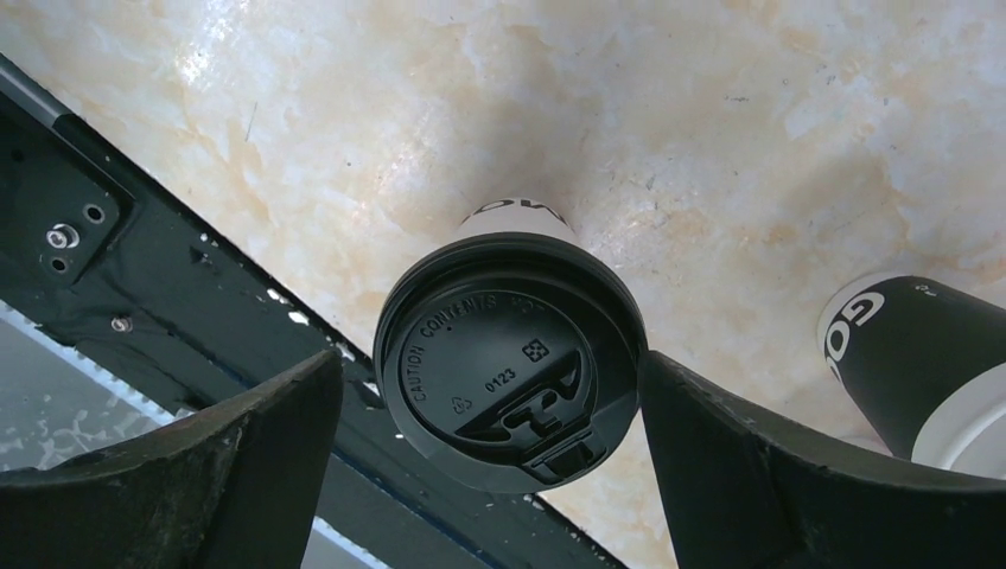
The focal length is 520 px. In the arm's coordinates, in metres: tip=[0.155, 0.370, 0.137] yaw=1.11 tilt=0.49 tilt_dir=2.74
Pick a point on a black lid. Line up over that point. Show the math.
Black lid: at (511, 343)
Where the gripper would land: (489, 358)
Offset right in the image ~ 0.006 m
Offset up in the image ~ 0.006 m
Image right, in the arm's axes = (cos(yaw), sin(yaw)) = (cos(1.11), sin(1.11)) = (0.445, 0.896)
Image up, in the arm's axes = (-sin(yaw), cos(yaw)) = (-0.896, 0.445)
Move = offset right * image right + offset up * image up = 0.006 * (0.445, 0.896) + 0.006 * (-0.896, 0.445) = (-0.003, 0.008) m
Goal = tip + move = (0.155, 0.370) + (-0.003, 0.008) = (0.152, 0.378) m
Length of the move = sqrt((-0.003)**2 + 0.008**2) = 0.009 m
Lined up before moving (within 0.02 m)? 0.009 < 0.02, so yes
